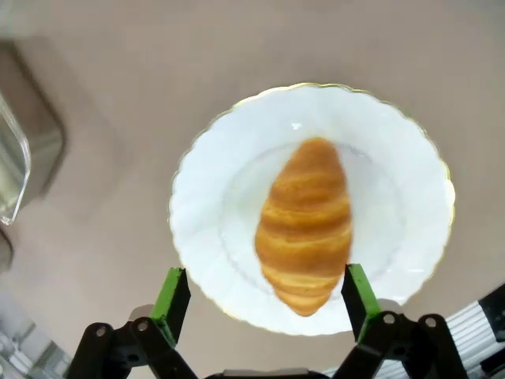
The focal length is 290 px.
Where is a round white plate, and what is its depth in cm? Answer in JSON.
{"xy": [197, 237], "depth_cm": 22.6}
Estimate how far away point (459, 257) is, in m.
0.20
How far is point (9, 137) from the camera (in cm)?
22.7
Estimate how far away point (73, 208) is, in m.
0.26
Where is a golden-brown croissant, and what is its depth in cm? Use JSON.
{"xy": [305, 224], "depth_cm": 17.0}
